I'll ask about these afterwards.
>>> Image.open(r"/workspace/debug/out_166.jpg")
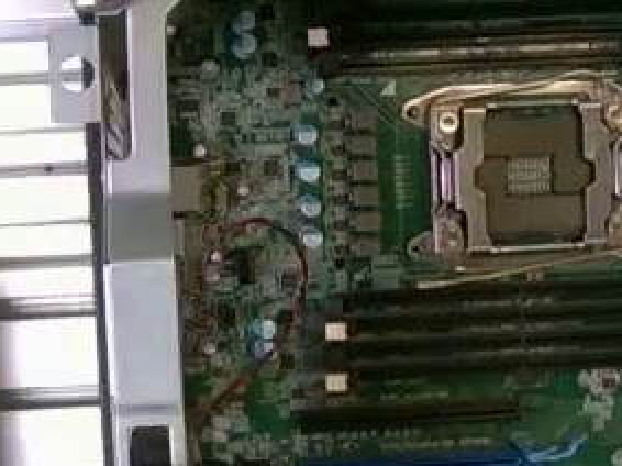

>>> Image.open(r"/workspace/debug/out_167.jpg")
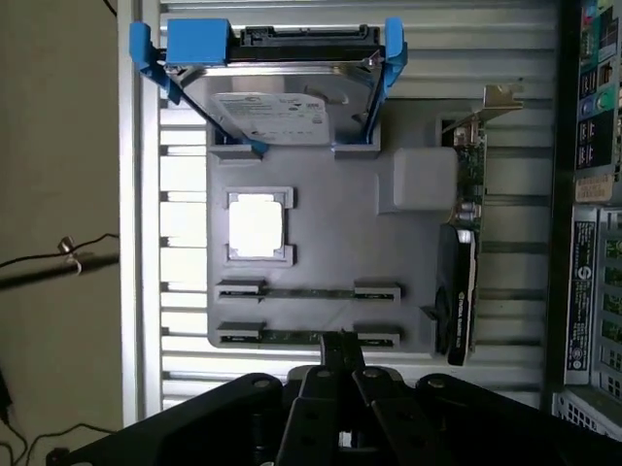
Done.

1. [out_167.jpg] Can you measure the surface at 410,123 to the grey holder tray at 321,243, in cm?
About 12.0 centimetres.
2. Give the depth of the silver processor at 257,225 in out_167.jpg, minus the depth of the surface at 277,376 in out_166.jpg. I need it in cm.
-5.8 centimetres.
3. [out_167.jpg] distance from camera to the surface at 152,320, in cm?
About 33.7 centimetres.
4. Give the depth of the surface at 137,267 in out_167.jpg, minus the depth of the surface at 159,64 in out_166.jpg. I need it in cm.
11.9 centimetres.
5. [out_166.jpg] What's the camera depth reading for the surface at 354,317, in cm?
About 35.9 centimetres.
